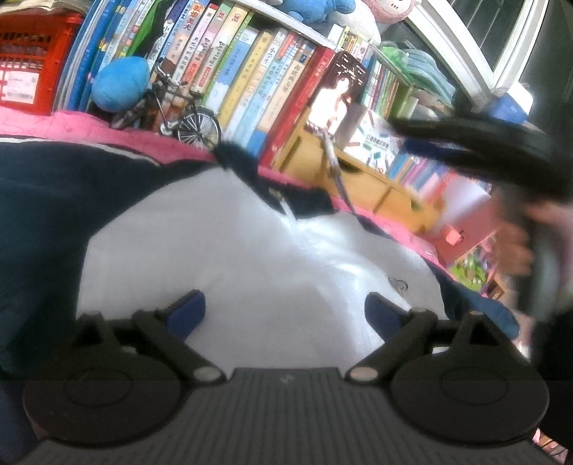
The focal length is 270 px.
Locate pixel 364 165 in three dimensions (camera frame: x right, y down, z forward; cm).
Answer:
(14.7, -12.7, 48.6)

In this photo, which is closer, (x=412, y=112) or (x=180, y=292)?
(x=180, y=292)

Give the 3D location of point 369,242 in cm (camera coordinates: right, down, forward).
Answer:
(10.6, 1.4, 33.1)

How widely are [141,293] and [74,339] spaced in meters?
0.055

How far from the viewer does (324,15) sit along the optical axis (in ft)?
1.107

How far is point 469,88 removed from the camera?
654 millimetres

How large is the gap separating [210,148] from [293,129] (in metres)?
0.134

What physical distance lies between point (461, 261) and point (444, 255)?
0.153 ft

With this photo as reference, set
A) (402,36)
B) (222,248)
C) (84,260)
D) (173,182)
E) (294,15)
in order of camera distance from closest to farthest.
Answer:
1. (84,260)
2. (222,248)
3. (173,182)
4. (294,15)
5. (402,36)

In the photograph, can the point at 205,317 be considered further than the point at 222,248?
No

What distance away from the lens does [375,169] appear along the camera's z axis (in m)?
0.505

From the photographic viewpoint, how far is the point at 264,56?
349 mm

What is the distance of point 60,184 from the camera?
13.2cm

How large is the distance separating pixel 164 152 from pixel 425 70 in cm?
57.7

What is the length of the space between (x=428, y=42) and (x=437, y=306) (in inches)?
27.60

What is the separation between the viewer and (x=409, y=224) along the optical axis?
623mm

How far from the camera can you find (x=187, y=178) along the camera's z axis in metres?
0.230

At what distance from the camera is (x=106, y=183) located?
163mm

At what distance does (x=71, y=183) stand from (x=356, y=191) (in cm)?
47.2

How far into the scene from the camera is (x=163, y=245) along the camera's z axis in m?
0.150

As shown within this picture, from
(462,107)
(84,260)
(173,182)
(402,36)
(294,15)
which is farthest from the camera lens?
(462,107)

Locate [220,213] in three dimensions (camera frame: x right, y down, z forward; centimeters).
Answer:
(-5.4, -1.5, 21.5)

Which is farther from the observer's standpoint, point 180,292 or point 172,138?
point 172,138
